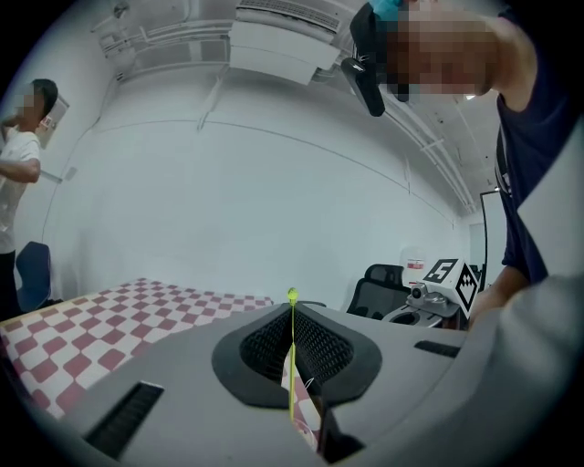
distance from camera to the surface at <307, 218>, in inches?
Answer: 43.2in
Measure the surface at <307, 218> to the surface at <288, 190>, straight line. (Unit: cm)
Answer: 27.5cm
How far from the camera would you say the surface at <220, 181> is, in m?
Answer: 0.924m
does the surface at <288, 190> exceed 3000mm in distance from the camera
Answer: nope
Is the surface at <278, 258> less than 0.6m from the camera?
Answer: nope
